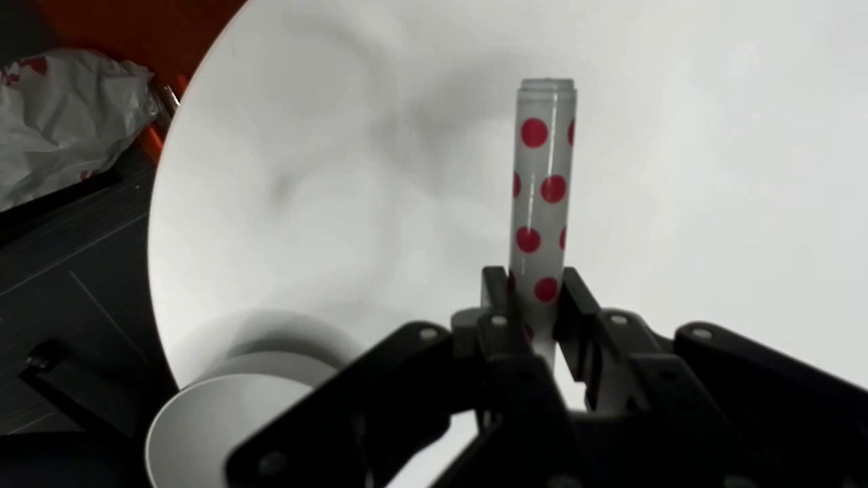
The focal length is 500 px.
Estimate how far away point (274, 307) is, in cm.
38.5
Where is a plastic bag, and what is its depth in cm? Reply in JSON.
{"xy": [67, 129], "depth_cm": 86.4}
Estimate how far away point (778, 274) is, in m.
0.369
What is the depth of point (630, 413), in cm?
9.7
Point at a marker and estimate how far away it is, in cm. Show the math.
Location: (540, 203)
Opposite edges: (511, 223), (566, 226)
Size in the image = √((566 - 511)² + (226 - 223)²) = 55 px
True size ≈ 1.6 cm
Depth = focal length × true size / size in the image = 500 × 1.6 / 55 = 14.5 cm
